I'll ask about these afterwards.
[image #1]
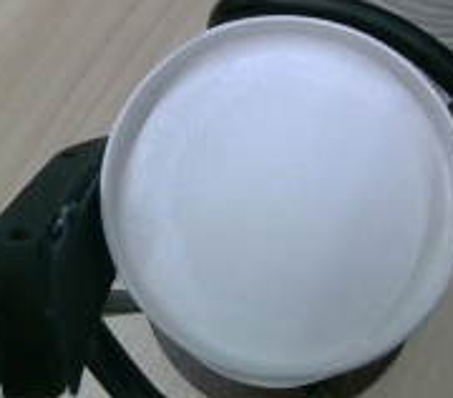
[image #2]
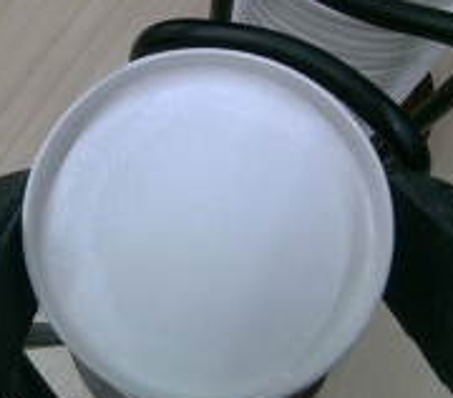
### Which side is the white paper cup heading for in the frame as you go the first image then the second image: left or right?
Left

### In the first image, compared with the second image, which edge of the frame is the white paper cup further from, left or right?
Left

